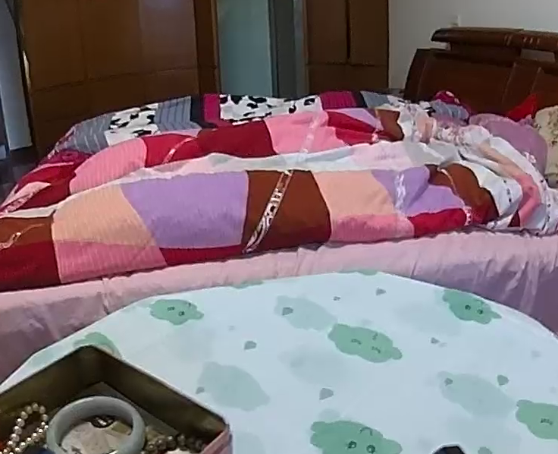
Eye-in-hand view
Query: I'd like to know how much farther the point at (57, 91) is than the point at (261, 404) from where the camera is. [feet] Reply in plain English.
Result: The point at (57, 91) is farther by 8.5 ft.
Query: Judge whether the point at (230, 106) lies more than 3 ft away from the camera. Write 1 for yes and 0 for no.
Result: 1
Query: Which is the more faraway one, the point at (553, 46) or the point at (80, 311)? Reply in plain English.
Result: Farther: the point at (553, 46)
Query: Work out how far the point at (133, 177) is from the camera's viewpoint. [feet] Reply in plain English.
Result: Estimated at 3.4 ft.
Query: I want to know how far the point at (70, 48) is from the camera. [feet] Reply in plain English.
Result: It's roughly 9.4 ft from the lens.
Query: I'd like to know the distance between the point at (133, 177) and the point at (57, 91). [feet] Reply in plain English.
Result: Close to 8.0 ft.
